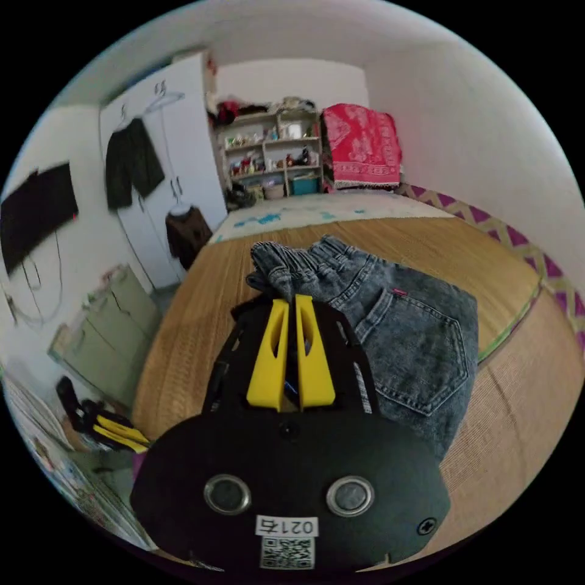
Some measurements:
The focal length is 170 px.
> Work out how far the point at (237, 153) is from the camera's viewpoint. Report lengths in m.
1.819
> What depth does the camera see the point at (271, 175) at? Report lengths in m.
2.081
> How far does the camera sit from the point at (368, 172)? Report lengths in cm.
180.7
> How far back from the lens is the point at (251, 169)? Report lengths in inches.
74.4
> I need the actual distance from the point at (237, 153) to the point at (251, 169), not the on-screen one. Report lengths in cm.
36.9
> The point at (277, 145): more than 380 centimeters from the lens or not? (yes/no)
No
